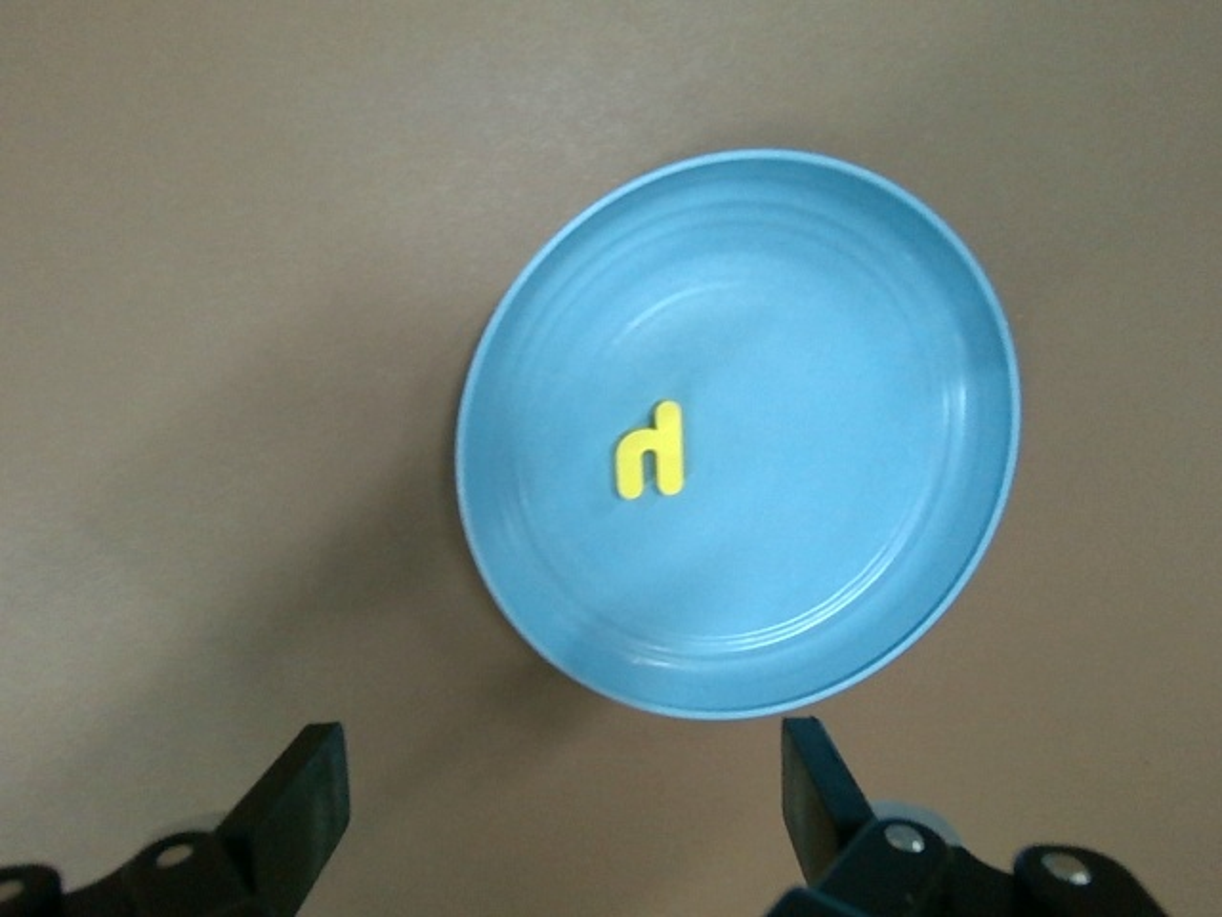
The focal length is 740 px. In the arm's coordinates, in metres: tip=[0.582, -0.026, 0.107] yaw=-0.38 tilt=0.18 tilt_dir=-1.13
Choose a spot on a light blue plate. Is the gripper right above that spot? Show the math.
Light blue plate: at (820, 381)
Going straight down, the gripper lands at: (544, 567)
Error right in the image ~ 0.103 m
Error up in the image ~ 0.061 m
Image right, in the arm's axes = (cos(yaw), sin(yaw)) = (cos(-0.38), sin(-0.38)) = (0.929, -0.371)
Image up, in the arm's axes = (-sin(yaw), cos(yaw)) = (0.371, 0.929)
Move = error right * image right + error up * image up = 0.103 * (0.929, -0.371) + 0.061 * (0.371, 0.929) = (0.118, 0.018) m
New position = tip + move = (0.582, -0.026) + (0.118, 0.018) = (0.700, -0.008) m
Length of the move = sqrt(0.118**2 + 0.018**2) = 0.119 m
Lined up (within 0.02 m)? 0.119 >= 0.02, so no
